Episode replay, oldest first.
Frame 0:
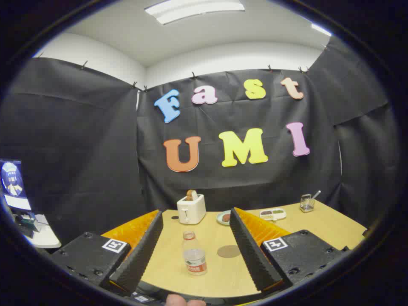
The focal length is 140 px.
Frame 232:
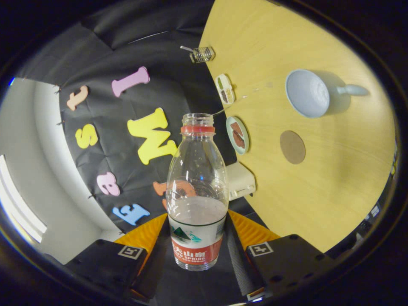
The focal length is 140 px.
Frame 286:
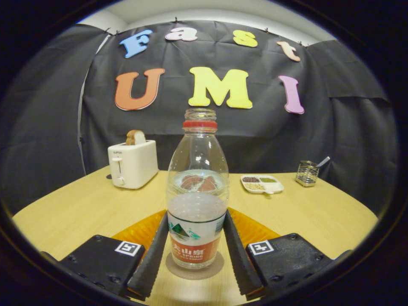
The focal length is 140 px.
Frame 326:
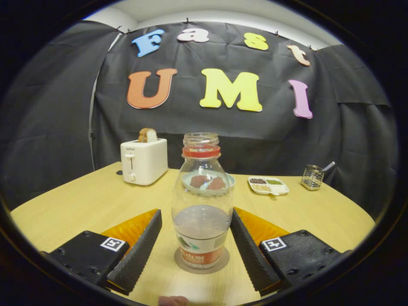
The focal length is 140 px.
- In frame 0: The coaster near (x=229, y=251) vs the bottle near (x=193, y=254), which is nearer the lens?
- The bottle
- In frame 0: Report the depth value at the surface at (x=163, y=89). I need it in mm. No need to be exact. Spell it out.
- One thousand two hundred fifty-five millimetres
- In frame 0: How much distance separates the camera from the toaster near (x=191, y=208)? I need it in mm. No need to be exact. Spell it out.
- Six hundred ninety-eight millimetres
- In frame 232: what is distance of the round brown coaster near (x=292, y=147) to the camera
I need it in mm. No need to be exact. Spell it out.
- Three hundred eleven millimetres
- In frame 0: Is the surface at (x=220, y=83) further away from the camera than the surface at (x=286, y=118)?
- Yes
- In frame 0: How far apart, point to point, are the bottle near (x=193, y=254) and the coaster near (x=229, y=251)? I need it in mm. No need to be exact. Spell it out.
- Two hundred forty-three millimetres
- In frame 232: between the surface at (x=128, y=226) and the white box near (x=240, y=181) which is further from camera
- The surface at (x=128, y=226)
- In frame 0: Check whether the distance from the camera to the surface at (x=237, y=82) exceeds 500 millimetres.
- Yes
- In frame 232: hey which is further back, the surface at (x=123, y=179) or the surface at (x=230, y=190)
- The surface at (x=123, y=179)
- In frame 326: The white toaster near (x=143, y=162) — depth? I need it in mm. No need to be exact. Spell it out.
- Four hundred thirty millimetres
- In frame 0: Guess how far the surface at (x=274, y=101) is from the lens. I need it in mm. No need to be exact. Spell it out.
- Nine hundred eighty-five millimetres
